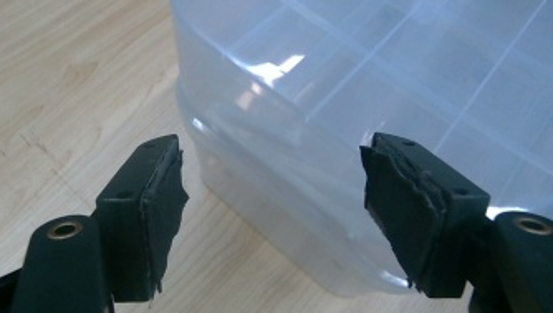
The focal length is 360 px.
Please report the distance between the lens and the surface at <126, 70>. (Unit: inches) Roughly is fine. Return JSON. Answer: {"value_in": 14}
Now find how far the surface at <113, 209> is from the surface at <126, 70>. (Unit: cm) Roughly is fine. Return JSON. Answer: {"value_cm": 32}
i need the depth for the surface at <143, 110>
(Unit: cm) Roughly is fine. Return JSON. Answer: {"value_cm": 33}
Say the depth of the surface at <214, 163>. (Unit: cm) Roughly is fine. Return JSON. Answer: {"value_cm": 26}
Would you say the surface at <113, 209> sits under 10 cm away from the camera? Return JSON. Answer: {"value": true}
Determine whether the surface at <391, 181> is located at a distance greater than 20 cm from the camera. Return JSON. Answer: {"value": false}
